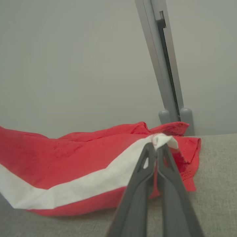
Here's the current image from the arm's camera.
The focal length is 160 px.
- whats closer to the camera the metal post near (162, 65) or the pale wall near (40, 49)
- The metal post is nearer.
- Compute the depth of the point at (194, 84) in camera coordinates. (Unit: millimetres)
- The point at (194, 84) sits about 450 millimetres away.
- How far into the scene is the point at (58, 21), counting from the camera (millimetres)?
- It's about 514 millimetres away.
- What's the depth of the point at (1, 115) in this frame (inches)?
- Looks like 36.6 inches.
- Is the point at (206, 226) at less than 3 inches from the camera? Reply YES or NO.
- NO
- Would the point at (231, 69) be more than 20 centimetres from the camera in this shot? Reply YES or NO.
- YES
